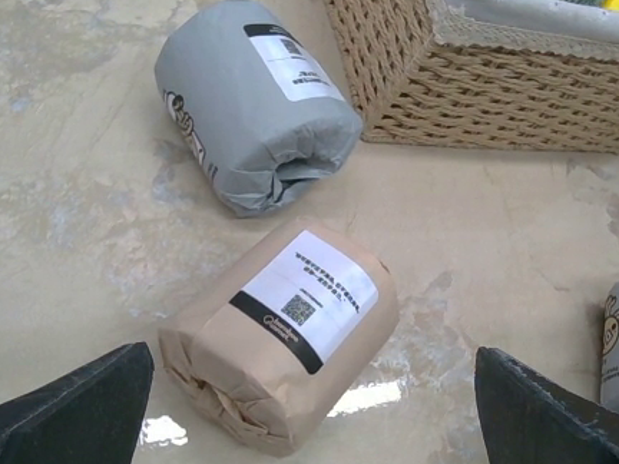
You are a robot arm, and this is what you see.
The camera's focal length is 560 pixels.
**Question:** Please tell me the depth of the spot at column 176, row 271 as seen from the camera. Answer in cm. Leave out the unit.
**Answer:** 40.2

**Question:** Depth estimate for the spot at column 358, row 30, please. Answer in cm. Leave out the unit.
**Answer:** 51.7

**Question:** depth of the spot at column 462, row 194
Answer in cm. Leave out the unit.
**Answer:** 52.6

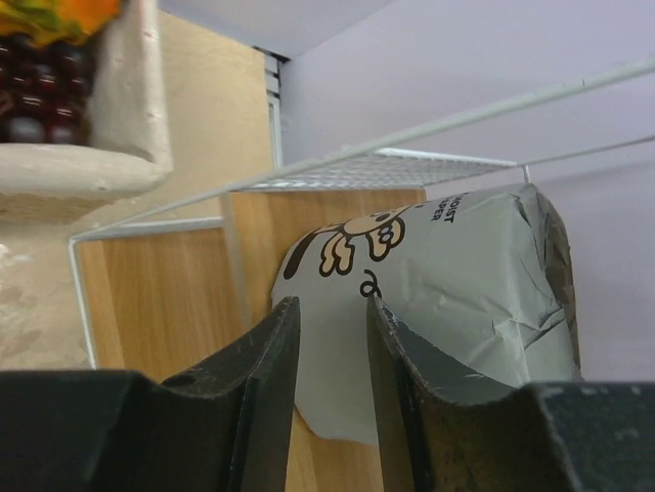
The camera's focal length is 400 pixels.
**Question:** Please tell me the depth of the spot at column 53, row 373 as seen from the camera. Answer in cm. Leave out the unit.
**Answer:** 3.5

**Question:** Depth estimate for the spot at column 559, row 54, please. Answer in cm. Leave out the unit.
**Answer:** 37.3

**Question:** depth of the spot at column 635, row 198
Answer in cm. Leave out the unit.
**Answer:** 33.1

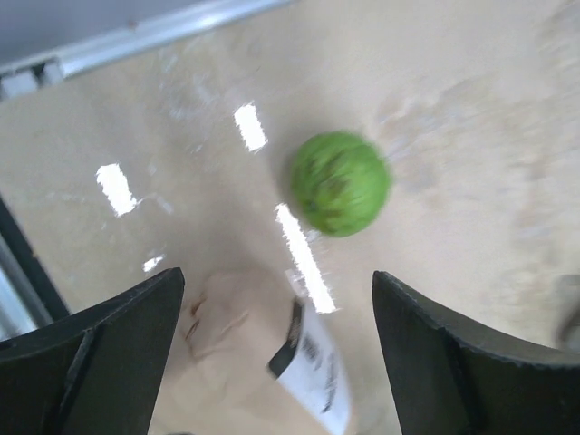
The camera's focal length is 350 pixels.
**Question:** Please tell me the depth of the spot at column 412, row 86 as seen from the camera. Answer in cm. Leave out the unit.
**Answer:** 30.0

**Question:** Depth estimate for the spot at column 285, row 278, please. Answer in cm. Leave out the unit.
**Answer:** 29.2

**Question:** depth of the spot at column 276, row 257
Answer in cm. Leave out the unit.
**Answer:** 28.8

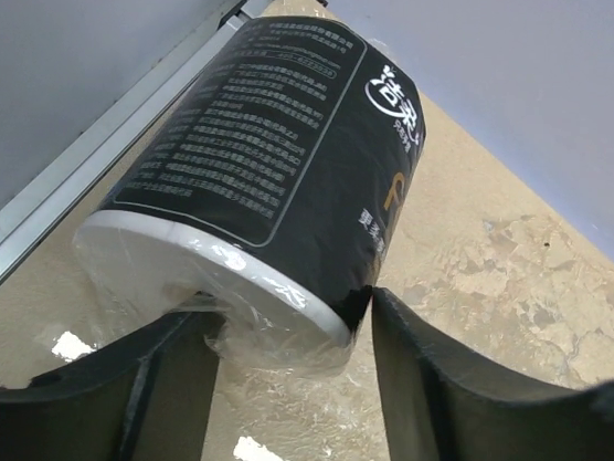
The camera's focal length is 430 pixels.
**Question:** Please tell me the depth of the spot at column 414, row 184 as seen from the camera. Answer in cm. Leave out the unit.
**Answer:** 28.0

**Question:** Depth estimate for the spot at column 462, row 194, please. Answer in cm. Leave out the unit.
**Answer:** 29.7

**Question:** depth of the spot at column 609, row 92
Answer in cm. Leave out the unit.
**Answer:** 26.9

